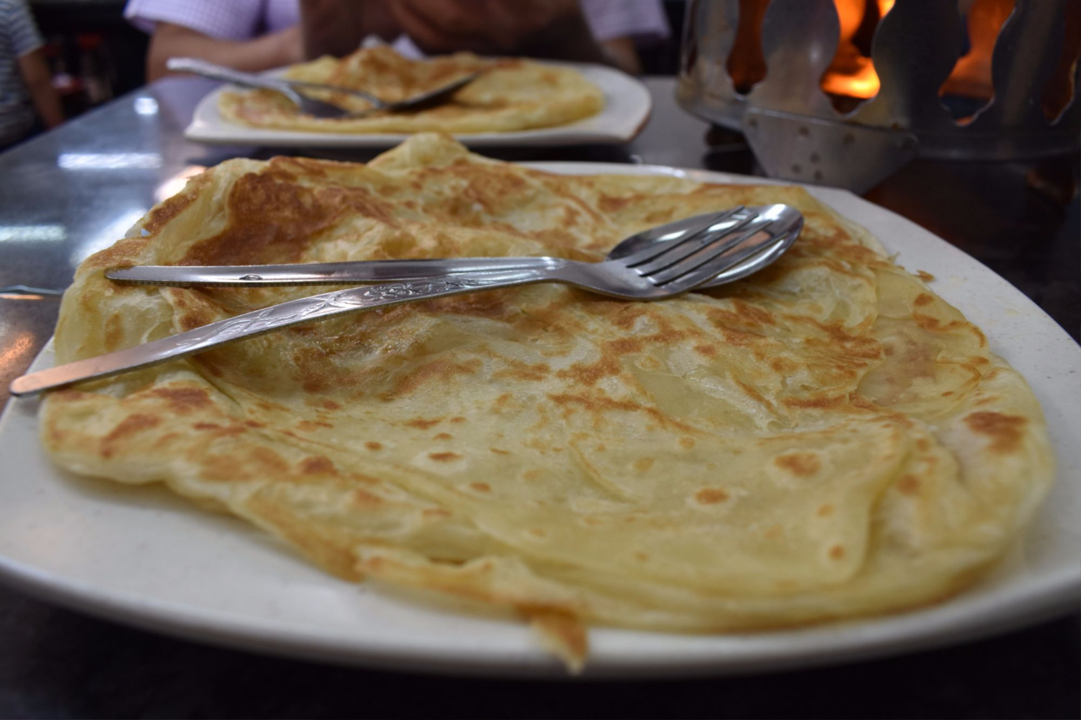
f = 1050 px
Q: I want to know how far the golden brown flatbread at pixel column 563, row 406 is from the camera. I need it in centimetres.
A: approximately 25.4 centimetres
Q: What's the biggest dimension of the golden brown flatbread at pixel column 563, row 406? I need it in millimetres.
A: approximately 233 millimetres
